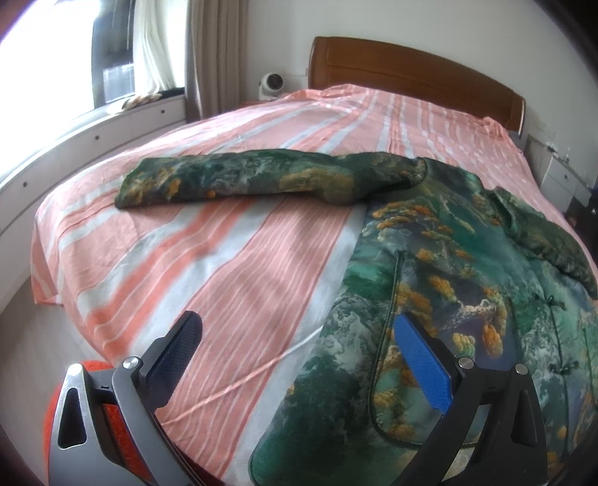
Operator: I'd like the distance from the camera to pixel x=295, y=296.
Robot: About 17.3 cm
Operator: Between pixel x=161, y=202 and pixel x=442, y=247, how far is it?
Robot: About 32.2 cm
Operator: Is pixel x=188, y=95 nearer to the camera than pixel x=281, y=314, or the other way round?
Robot: Pixel x=281, y=314
Operator: So is pixel x=161, y=202 further from the camera than 34 cm, would you say?
Robot: No
Operator: Camera distance of pixel x=442, y=247?
Robot: About 18.9 cm
Operator: hey which is further back, pixel x=439, y=352 or pixel x=146, y=185
Robot: Pixel x=146, y=185
